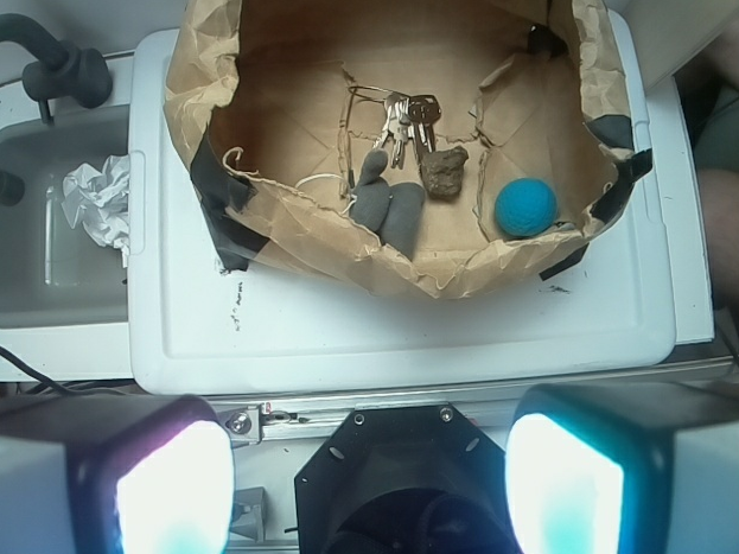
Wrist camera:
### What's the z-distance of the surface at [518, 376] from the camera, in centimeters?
I'd say 28.2cm.

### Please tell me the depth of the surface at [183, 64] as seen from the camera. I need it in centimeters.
Its depth is about 19.2cm.

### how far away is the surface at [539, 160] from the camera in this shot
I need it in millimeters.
I'd estimate 294mm.

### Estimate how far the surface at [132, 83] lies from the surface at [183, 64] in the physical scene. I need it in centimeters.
Best guess: 16.2cm.

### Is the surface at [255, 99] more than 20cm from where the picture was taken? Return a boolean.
true

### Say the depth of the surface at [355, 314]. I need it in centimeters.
Roughly 28.6cm.

